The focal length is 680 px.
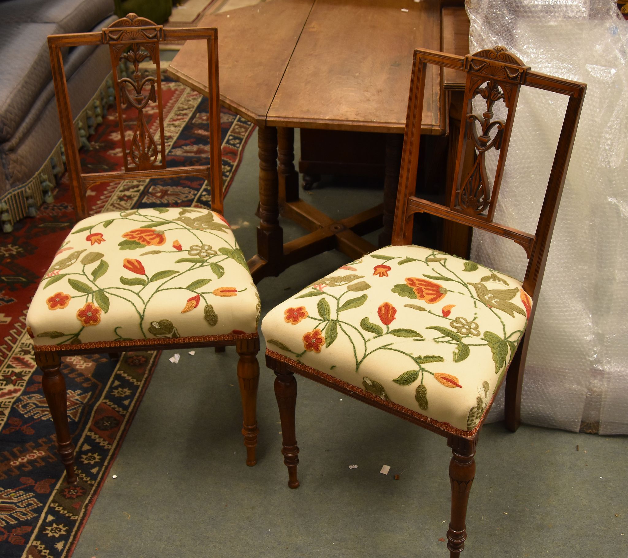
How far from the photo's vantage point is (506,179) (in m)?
1.77

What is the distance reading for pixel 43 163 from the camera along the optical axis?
2688 millimetres

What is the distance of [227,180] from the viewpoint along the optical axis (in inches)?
111

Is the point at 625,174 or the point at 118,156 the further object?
the point at 118,156

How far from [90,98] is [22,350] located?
154 cm

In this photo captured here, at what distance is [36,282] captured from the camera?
228cm

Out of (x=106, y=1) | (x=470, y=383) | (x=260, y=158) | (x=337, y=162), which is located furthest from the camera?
(x=106, y=1)

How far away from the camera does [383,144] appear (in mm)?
2645

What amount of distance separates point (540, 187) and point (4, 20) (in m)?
2.41

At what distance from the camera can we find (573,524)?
1548 mm

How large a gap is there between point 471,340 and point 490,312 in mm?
104

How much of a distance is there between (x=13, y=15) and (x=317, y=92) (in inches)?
73.5

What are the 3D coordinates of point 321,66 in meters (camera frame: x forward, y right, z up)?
(1.93, 0.02, 0.61)

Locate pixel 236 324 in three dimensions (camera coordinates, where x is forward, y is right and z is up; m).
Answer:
(1.45, -0.17, -0.10)

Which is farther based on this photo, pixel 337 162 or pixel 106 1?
pixel 106 1

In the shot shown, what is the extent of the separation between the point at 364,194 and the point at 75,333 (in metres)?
1.59

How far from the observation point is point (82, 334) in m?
1.42

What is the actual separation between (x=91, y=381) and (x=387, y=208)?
1.01 meters

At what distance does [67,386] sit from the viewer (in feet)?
6.31

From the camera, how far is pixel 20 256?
7.89 feet

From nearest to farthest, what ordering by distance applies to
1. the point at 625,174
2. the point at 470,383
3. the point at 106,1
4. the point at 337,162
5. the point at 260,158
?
the point at 470,383 < the point at 625,174 < the point at 260,158 < the point at 337,162 < the point at 106,1

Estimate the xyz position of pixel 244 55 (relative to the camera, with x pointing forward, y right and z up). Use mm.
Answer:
(2004, -206, 657)

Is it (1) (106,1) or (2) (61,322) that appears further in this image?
(1) (106,1)
